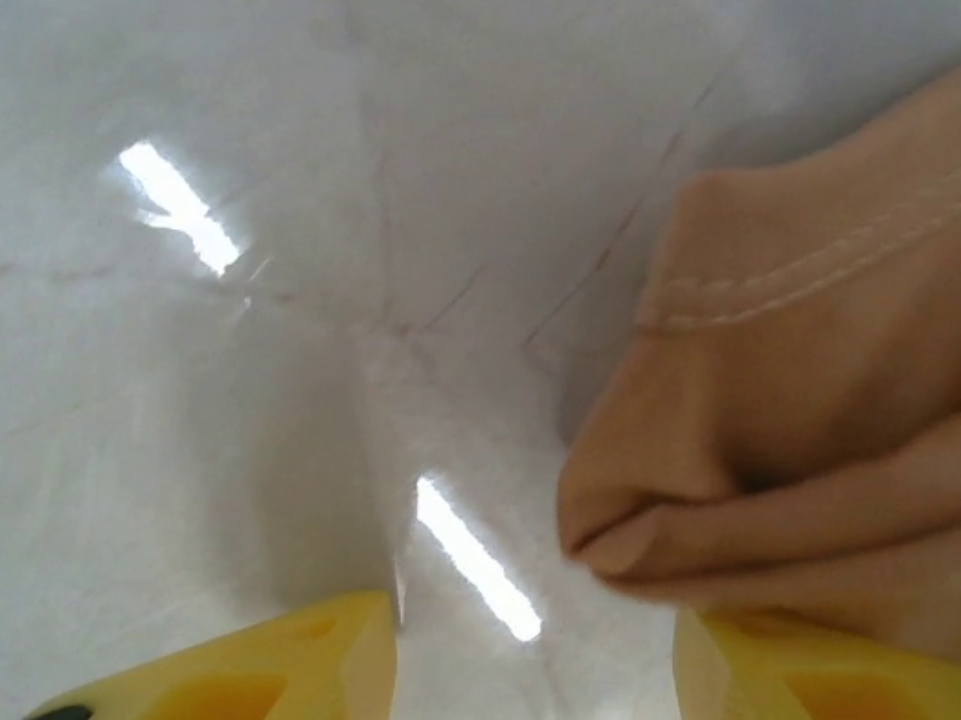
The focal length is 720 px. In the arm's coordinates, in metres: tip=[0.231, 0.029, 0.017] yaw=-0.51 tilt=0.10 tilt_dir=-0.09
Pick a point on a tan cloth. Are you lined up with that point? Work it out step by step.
Tan cloth: pixel (859, 423)
Spot straight below the gripper: (531, 613)
Error right in the picture ≈ 0.036 m
Error up in the picture ≈ 0.030 m
Picture right, in the arm's axes = (cos(yaw), sin(yaw)) = (cos(-0.51), sin(-0.51)) = (0.873, -0.488)
Picture up, in the arm's axes = (-sin(yaw), cos(yaw)) = (0.488, 0.873)
Move = error right × picture right + error up × picture up = 0.036 × (0.873, -0.488) + 0.030 × (0.488, 0.873) = (0.046, 0.009) m
Target = tip + move = (0.231, 0.029) + (0.046, 0.009) = (0.277, 0.038) m
Distance to move = √(0.046² + 0.009²) = 0.047 m
Lined up (within 0.02 m)? 0.047 ≥ 0.02, so no
